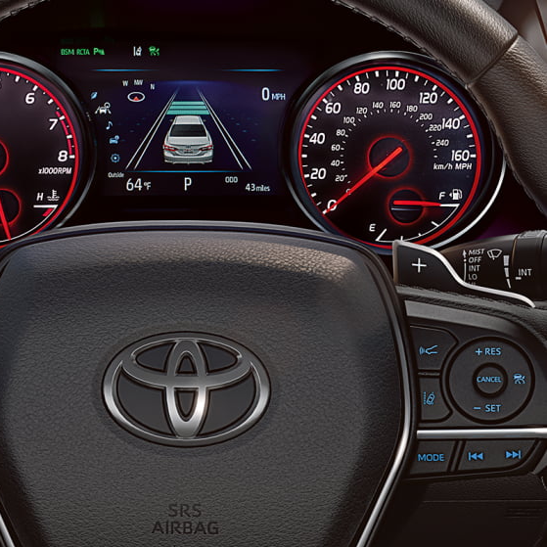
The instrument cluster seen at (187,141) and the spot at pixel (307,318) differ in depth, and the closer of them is the spot at pixel (307,318).
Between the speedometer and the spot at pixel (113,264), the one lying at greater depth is the speedometer.
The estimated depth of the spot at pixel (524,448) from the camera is 39.7 cm.
